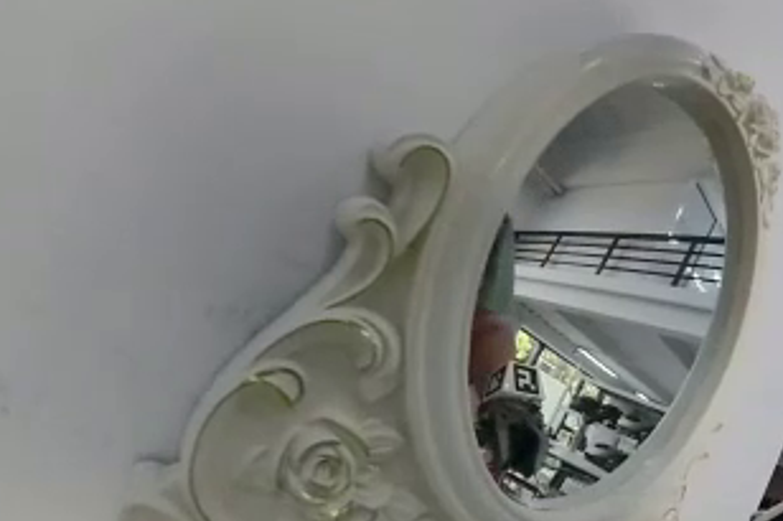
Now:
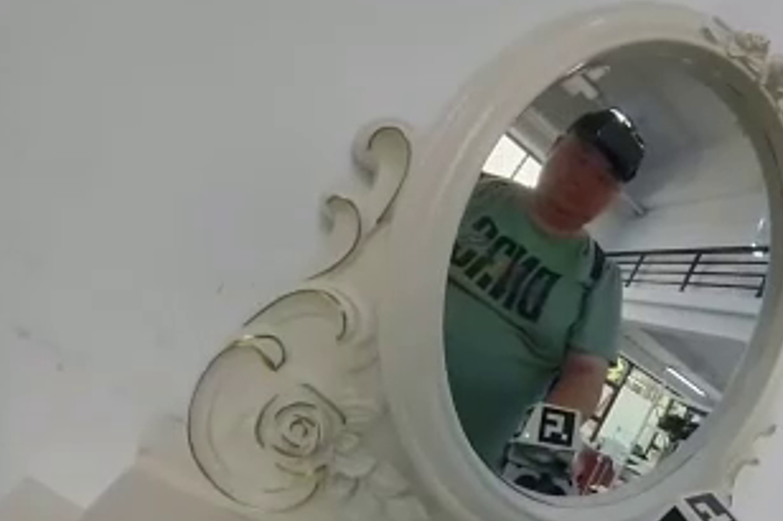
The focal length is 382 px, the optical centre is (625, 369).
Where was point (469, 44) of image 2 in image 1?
[500, 57]
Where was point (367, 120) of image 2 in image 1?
[393, 137]
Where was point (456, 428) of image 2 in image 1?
[475, 447]
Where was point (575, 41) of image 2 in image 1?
[600, 75]
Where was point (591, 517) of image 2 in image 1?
[577, 517]
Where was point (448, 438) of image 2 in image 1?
[468, 460]
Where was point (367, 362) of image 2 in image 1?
[391, 390]
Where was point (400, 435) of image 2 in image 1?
[423, 462]
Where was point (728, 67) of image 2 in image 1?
[715, 103]
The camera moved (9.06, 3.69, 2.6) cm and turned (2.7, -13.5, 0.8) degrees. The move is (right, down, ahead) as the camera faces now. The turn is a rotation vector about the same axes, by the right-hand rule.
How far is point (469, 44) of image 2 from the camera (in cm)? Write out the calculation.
Same point in image 1: (500, 57)
Lens distortion: too large to triangulate
Depth ≈ 25.3 cm
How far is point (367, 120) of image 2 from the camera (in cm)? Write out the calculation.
Same point in image 1: (393, 137)
Lens distortion: too large to triangulate
Depth ≈ 23.1 cm
